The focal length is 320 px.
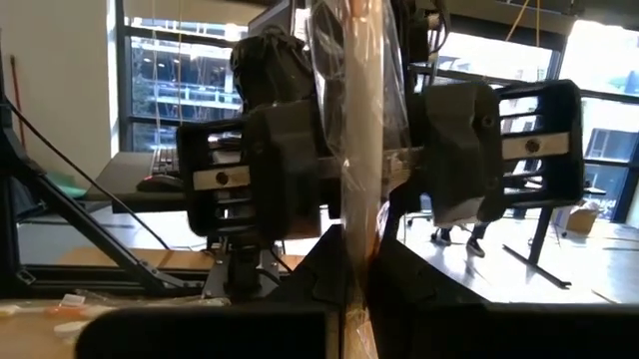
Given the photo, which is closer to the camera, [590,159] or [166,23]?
[166,23]

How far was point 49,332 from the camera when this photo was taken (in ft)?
1.404

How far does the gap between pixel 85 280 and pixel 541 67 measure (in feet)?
14.568

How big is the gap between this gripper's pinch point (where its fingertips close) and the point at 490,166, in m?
0.071

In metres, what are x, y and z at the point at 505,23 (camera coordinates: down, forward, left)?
(-1.672, 3.440, -1.935)

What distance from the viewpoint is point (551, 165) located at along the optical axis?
0.150 m

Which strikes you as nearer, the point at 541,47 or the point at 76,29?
the point at 76,29

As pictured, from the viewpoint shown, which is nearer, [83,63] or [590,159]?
[83,63]

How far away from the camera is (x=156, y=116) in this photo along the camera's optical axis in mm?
3424

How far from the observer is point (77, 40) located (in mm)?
2906

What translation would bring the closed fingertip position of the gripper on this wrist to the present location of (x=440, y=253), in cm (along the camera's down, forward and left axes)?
(70.6, 298.5, -109.4)

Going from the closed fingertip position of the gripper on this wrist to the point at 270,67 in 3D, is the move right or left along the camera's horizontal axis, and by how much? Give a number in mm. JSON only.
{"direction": "left", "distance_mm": 76}

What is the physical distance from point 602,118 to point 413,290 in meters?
5.052

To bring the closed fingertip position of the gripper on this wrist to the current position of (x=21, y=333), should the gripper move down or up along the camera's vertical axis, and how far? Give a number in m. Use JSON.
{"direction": "down", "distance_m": 0.186}

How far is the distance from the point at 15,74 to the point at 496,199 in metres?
4.012

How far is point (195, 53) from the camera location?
3305 millimetres

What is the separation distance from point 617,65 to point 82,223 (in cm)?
509.0

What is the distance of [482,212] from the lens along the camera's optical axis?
0.139 m

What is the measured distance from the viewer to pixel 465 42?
11.404 feet

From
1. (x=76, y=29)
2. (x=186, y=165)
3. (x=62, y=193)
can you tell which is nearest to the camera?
(x=186, y=165)

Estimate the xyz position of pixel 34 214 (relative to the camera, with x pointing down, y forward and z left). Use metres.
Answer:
(0.307, 2.688, 2.458)

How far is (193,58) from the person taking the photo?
3.316m

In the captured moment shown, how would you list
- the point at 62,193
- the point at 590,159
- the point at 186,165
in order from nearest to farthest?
the point at 186,165, the point at 62,193, the point at 590,159

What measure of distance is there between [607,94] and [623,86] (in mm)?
201

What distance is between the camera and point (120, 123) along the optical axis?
3.391 meters

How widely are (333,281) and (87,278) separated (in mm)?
644

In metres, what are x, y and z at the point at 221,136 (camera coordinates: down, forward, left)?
(-0.022, 0.166, 0.054)
